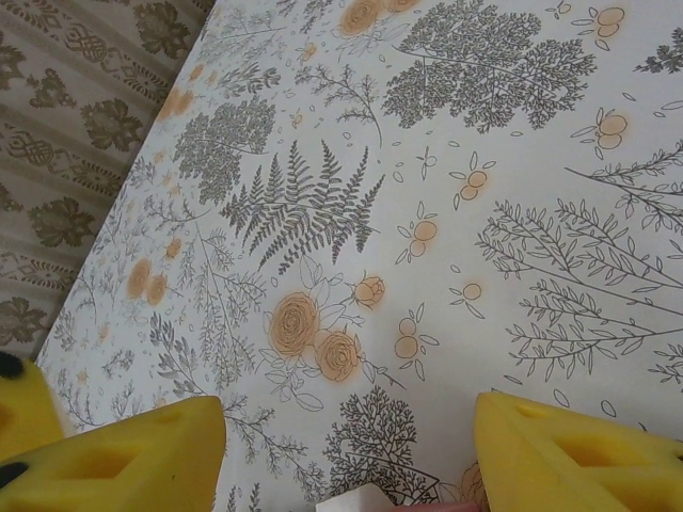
Verify: the point at <624, 278> has smaller depth from the camera than the point at <42, 42>.
Yep.
Is it more than 10 cm from the camera to the point at <311, 323>?
Yep.
So how far is the point at <637, 174> from the point at <416, 429>?
About 14.4 cm.
